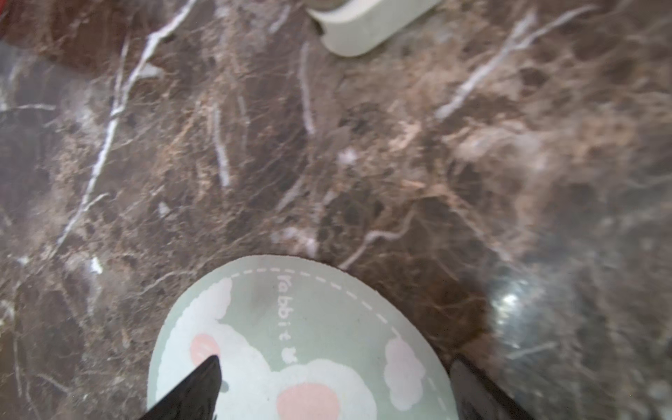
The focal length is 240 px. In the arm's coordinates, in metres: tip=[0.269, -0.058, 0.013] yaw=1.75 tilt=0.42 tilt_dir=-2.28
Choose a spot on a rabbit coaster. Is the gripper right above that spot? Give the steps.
Rabbit coaster: pixel (291, 327)
Where the gripper would land: (339, 332)
Gap right in the picture: about -0.023 m
Gap up in the picture: about -0.002 m
Picture right, in the arm's axes = (cos(yaw), sin(yaw)) = (cos(1.75), sin(1.75)) = (-0.178, 0.984)
Picture up, in the arm's axes = (-sin(yaw), cos(yaw)) = (-0.984, -0.178)
Move = gap right * picture right + gap up * picture up = -0.023 * (-0.178, 0.984) + (-0.002) * (-0.984, -0.178) = (0.006, -0.022) m
Goal = tip + move = (0.269, -0.058) + (0.006, -0.022) = (0.275, -0.080) m
Length of the move = sqrt(0.006^2 + (-0.022)^2) = 0.023 m
Lined up (within 0.02 m)? 0.023 >= 0.02, so no
